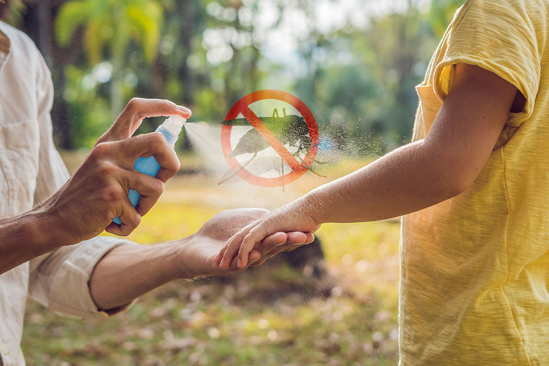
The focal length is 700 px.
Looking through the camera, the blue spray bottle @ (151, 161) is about 783mm away.
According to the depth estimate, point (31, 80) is 1018mm from the camera.
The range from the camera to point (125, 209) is 779mm.
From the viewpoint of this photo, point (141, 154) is 763mm away.
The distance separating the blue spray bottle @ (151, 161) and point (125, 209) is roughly 60mm.
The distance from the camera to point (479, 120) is 725mm.
